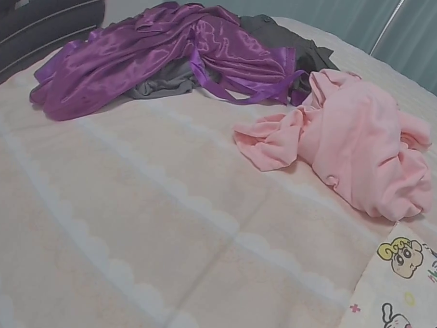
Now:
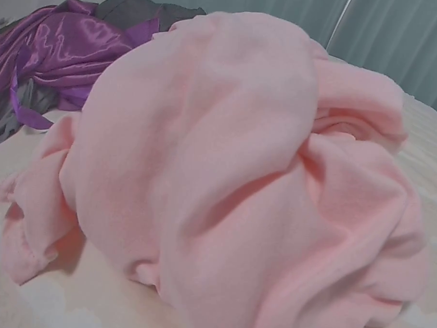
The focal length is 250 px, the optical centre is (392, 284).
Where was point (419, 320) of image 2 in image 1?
[427, 224]
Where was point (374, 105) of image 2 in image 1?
[417, 133]
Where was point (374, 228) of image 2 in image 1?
[416, 176]
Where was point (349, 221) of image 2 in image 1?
[409, 173]
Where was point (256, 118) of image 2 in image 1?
[388, 141]
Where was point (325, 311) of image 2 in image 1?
[399, 197]
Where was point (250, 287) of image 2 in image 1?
[386, 182]
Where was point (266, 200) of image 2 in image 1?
[392, 163]
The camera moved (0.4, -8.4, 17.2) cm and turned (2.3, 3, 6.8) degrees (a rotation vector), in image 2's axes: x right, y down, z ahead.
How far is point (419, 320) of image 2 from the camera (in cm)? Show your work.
In image 1: (427, 224)
Lens distortion: small
With the camera's turn undone = (427, 224) rotated by (-2.3, -3, -6.8) degrees = (407, 232)
Shift in y = 232 - 320 = -88 px
Pixels from centre = 232 - 284 = -52 px
Depth = (focal length × move down - pixels from centre × move ahead) / shift = (250 × (-8.4) - (-52) × 17.2) / (-88) = (-2100 - (-894.4)) / (-88) = -1205.6 / (-88) = 13.7 cm
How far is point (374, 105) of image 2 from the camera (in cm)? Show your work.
In image 1: (417, 133)
Lens distortion: too large to triangulate
Depth ≈ 10.7 cm
